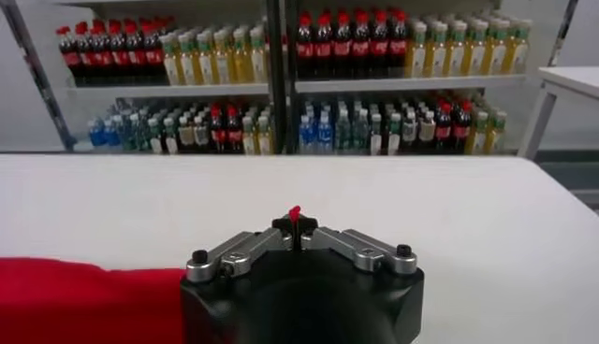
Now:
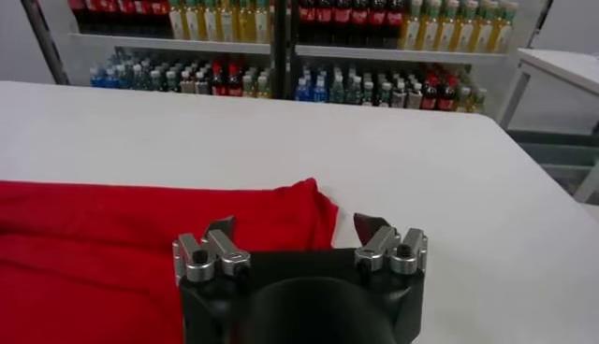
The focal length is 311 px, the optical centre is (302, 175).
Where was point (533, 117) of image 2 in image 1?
[557, 135]
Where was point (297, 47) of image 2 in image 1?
[296, 84]
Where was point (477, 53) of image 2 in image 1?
[492, 76]
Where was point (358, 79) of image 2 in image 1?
[365, 112]
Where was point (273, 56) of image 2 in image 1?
[272, 96]
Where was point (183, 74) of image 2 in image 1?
[182, 120]
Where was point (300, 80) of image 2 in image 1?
[303, 118]
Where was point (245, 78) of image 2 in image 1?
[245, 120]
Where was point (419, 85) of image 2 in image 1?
[431, 113]
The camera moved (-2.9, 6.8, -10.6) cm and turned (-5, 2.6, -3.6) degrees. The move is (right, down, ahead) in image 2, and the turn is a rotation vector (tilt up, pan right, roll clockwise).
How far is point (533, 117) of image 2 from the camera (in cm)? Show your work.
Match in image 1: (557, 135)
Lens distortion: small
With the camera's turn undone = (557, 135) rotated by (5, -2.6, 3.6) degrees = (540, 124)
Disparity in x = 540 - 533 = 7 px, too small to triangulate
Depth ~ 209.4 cm
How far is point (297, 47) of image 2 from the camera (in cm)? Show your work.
Match in image 1: (296, 84)
Lens distortion: small
With the camera's turn undone = (296, 84) rotated by (5, -2.6, 3.6) degrees = (288, 53)
Disparity in x = 288 - 297 = -9 px, too small to triangulate
Depth ~ 129.1 cm
